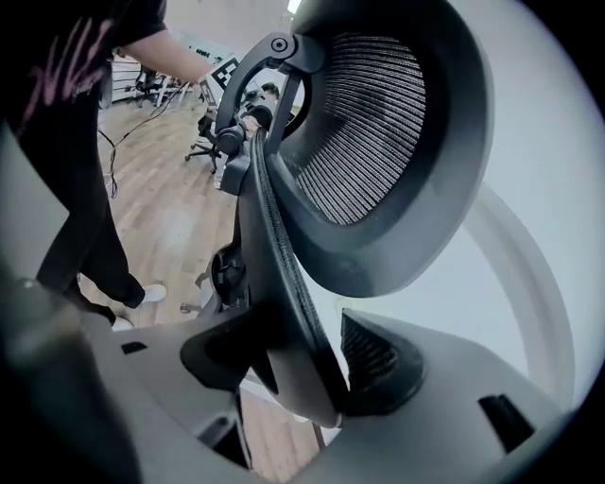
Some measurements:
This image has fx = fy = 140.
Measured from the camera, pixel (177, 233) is 36.6 inches away.
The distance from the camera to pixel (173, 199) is 40.8 inches.
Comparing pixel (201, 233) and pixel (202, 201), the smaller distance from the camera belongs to pixel (201, 233).
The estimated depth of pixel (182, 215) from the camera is 41.1 inches.
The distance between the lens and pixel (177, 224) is 38.0 inches.
